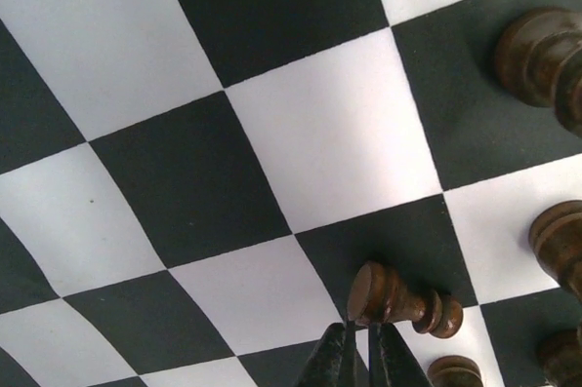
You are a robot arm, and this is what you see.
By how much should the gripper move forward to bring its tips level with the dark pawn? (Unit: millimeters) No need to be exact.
11
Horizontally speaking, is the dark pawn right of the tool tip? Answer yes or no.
Yes
